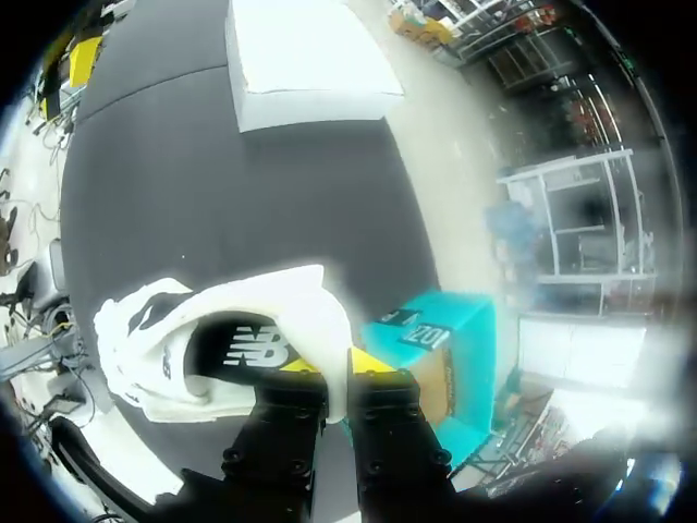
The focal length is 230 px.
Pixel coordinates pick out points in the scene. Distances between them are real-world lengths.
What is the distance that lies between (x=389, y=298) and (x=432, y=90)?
2.369 metres

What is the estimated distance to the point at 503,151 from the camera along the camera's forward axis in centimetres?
221.5

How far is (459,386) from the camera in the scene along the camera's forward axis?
450 mm

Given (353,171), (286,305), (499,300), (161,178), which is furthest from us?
(499,300)

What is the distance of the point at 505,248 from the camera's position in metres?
1.739

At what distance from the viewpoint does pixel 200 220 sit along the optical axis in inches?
11.45

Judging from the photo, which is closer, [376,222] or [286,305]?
[286,305]

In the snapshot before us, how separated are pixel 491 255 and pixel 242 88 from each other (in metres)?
2.301

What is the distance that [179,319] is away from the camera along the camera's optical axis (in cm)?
9.5

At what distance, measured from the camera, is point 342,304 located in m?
0.381

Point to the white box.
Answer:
(306, 65)

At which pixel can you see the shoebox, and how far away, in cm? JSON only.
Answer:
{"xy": [447, 361], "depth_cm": 47.4}

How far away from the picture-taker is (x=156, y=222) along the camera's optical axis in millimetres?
259

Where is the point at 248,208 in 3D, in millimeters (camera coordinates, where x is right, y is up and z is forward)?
(-140, 84, 321)

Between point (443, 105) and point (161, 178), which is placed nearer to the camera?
point (161, 178)

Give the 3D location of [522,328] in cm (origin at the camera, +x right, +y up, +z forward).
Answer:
(226.3, -80.7, 214.4)

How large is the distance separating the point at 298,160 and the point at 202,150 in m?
0.166

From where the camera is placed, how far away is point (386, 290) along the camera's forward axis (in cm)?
41.7

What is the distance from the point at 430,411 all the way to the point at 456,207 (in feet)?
5.361
